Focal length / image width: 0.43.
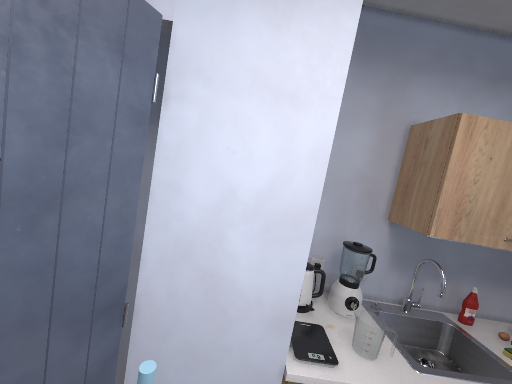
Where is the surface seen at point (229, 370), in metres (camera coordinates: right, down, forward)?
(-0.094, 0.631, 0.820)

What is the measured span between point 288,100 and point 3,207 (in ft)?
2.370

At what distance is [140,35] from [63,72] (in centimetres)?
22.8

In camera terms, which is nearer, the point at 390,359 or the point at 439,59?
the point at 390,359

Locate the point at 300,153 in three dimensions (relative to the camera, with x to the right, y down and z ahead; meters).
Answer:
(0.142, -0.123, 0.743)

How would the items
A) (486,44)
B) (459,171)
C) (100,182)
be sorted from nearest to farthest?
1. (100,182)
2. (459,171)
3. (486,44)

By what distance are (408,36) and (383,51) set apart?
6.13 inches

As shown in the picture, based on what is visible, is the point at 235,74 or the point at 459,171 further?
the point at 459,171

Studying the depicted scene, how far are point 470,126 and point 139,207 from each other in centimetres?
169.2

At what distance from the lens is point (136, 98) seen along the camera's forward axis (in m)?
0.636

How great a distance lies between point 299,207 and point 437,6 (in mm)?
1327

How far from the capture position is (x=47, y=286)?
540 mm

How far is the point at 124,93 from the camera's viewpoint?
0.605 metres

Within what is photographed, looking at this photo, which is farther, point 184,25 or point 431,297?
point 431,297

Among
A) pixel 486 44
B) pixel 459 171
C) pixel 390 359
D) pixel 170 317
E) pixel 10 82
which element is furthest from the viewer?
pixel 486 44

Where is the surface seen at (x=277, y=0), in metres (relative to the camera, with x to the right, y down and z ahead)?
(0.064, -0.572, 0.693)

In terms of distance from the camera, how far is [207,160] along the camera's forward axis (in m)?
0.741

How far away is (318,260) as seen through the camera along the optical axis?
1398 mm

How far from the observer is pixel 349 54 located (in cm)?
71.3

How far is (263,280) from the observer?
786 mm

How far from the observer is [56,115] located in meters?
0.489

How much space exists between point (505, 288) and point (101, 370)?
215.9cm

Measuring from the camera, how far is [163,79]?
4.209 ft
